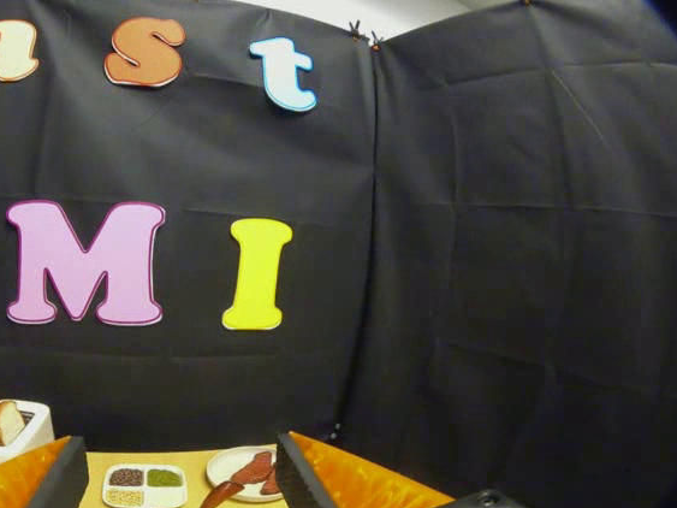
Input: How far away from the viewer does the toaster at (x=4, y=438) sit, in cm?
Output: 37.1 cm
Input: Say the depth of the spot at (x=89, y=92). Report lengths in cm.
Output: 69.1 cm
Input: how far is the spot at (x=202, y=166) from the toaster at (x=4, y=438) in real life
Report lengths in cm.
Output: 78.2 cm
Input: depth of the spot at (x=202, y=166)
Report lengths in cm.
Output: 85.4 cm
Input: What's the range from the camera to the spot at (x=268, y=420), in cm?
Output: 95.1 cm
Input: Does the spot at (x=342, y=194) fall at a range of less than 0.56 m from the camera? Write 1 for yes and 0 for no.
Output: 0
